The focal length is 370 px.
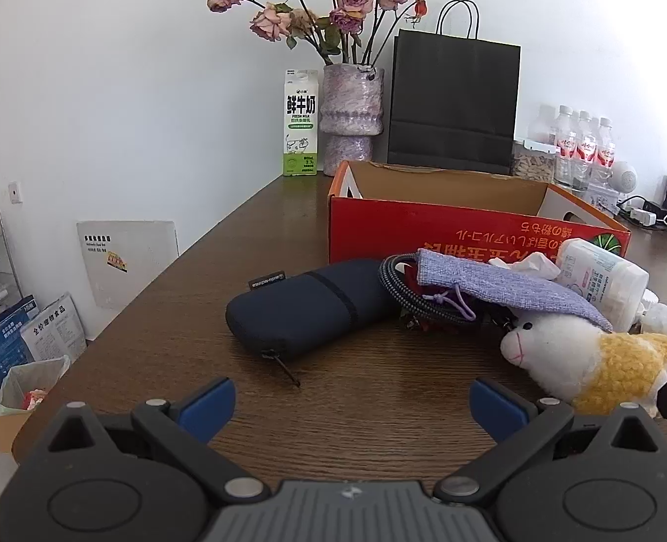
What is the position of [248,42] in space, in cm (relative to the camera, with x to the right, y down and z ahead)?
(-20.7, -54.5, 74.0)

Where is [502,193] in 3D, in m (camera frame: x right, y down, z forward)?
(0.257, -0.122, 0.515)

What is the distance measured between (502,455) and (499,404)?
0.154 ft

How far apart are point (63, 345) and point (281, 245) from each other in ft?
4.02

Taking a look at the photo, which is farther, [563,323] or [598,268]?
[598,268]

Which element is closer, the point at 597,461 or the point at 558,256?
the point at 597,461

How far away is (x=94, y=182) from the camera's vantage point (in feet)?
3.11

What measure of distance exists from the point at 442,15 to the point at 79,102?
103.2cm

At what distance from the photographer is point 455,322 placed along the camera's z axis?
0.24 m

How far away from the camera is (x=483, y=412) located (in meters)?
0.12

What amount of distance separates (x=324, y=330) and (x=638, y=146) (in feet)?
3.23

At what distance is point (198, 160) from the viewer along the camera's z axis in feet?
2.90

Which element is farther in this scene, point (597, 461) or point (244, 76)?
point (244, 76)

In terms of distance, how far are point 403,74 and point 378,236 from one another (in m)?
0.48

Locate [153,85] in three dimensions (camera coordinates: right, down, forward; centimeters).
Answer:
(-48.3, -49.5, 80.6)

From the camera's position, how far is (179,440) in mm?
73

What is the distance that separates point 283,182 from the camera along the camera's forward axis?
2.337 feet

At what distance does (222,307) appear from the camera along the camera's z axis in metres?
0.29

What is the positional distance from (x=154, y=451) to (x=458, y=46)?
0.78m

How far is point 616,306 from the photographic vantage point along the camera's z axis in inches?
9.03

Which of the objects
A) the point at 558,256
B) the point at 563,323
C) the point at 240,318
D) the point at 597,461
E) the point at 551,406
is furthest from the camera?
the point at 558,256

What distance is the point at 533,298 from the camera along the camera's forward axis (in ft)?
0.68

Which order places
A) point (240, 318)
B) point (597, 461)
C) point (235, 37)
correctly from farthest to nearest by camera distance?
point (235, 37), point (240, 318), point (597, 461)
